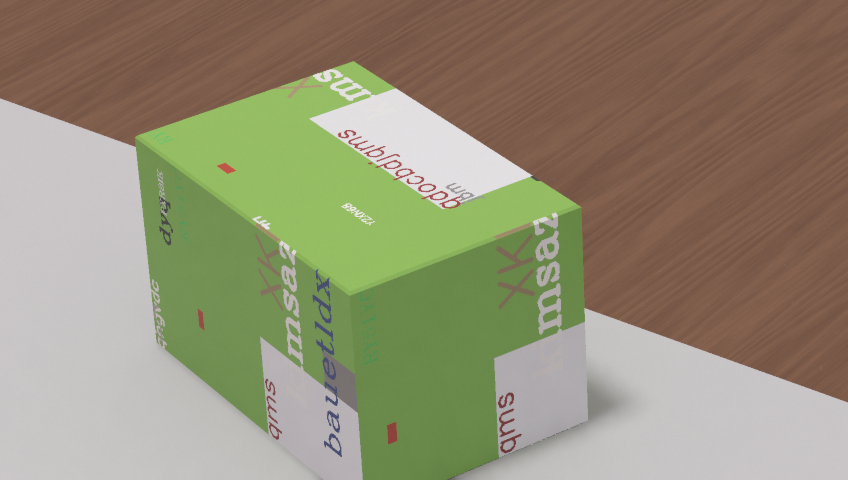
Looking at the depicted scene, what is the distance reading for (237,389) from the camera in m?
0.944

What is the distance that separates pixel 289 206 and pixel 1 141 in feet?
0.726

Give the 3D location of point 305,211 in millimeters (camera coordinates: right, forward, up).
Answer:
(-32, 904, 8)

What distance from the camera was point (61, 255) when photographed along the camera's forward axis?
1032 mm

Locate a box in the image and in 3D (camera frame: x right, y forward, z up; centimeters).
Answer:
[365,279], at (-1.5, 87.0, -1.0)

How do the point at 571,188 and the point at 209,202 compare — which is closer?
the point at 209,202

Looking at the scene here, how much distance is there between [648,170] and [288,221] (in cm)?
215.3

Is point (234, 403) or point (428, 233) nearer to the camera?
point (428, 233)

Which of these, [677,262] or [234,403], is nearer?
[234,403]

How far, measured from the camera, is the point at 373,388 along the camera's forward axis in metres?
0.882

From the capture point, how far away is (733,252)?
2.900m

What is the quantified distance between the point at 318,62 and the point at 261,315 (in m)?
2.359

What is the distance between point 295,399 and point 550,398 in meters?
0.071

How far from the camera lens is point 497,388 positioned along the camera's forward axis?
2.980ft

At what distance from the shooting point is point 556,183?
3.025m

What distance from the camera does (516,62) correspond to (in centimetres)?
324.2

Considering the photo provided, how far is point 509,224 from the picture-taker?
89.2 cm

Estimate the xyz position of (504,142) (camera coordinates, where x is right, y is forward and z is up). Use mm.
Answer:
(75, 3099, 91)
